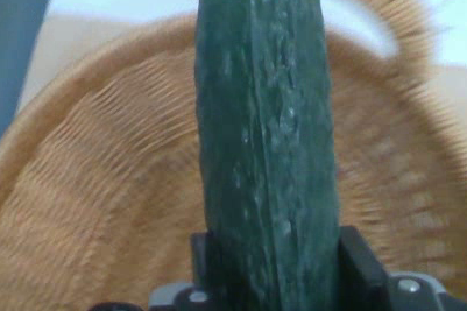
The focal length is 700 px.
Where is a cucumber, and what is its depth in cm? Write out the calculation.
Pixel: (268, 164)
Opposite edges: (201, 147), (331, 135)
Size in pixels = √((331 − 201)² + (147 − 135)²) = 131 px
Real size ≈ 3.1 cm
Distance = focal length × real size / size in pixels = 700 × 3.1 / 131 = 16.6 cm
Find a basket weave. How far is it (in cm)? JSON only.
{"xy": [84, 210], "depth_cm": 41.2}
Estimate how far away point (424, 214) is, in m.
0.352
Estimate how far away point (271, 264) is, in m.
0.158
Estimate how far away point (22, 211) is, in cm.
39.7
